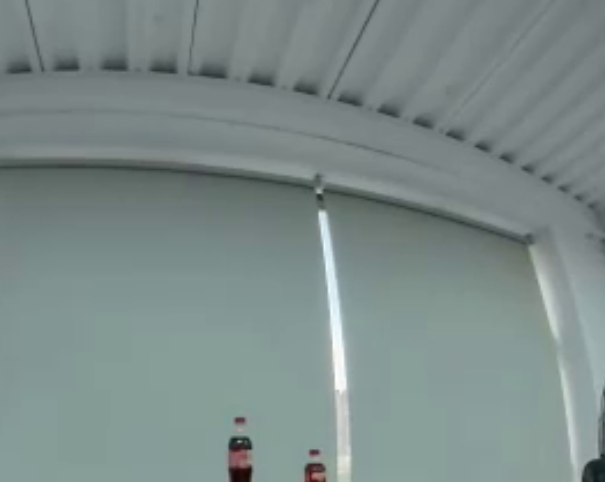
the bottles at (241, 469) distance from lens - 0.67m
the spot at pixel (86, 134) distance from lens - 1.47m
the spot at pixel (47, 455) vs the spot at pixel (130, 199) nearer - the spot at pixel (47, 455)
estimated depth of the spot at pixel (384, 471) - 1.26m
